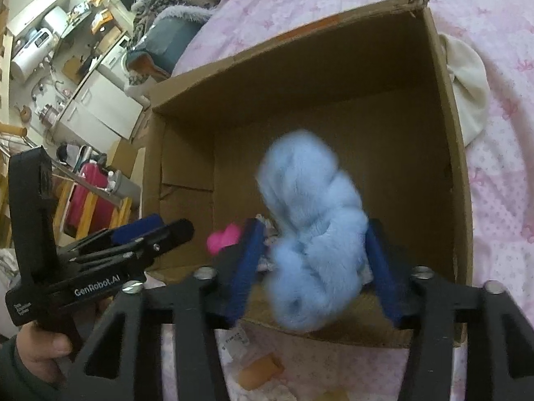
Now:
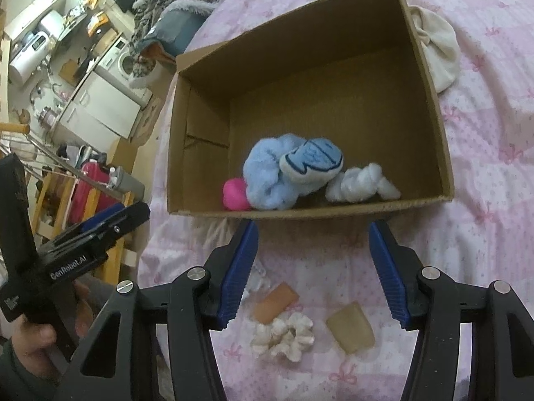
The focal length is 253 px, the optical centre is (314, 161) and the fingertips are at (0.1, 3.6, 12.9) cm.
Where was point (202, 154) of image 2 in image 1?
[181, 203]
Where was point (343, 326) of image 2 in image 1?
out of view
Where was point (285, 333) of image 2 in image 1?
out of view
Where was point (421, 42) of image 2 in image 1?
[451, 85]
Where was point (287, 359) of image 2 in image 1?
out of view
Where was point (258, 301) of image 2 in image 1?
[242, 368]
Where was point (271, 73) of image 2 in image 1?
[261, 110]
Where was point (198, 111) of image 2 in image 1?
[176, 152]
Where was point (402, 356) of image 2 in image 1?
out of view
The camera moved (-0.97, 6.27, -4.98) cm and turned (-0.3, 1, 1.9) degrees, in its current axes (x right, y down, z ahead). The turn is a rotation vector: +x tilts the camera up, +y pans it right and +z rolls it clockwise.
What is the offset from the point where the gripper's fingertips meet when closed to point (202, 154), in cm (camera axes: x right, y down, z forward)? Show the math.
In image 1: (181, 203)
Lens distortion: too large to triangulate
Depth by eye ≈ 31.5 cm
Right of the camera ≈ -15.0 cm
Down from the camera ≈ -1.0 cm
From the fingertips = (right, down, depth) - fingertips = (-15.0, -1.0, 31.5) - (0.1, 3.6, 12.9) = (-15.1, -4.6, 18.6) cm
Between the fingers? no
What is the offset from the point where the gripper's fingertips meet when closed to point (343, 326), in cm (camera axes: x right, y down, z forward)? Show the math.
In image 1: out of view, so can't triangulate
Depth by eye ≈ 18.2 cm
Right of the camera ≈ 2.4 cm
Down from the camera ≈ 14.1 cm
From the fingertips = (right, down, depth) - fingertips = (2.4, 14.1, 18.2) - (0.1, 3.6, 12.9) = (2.3, 10.5, 5.3) cm
Between the fingers? no
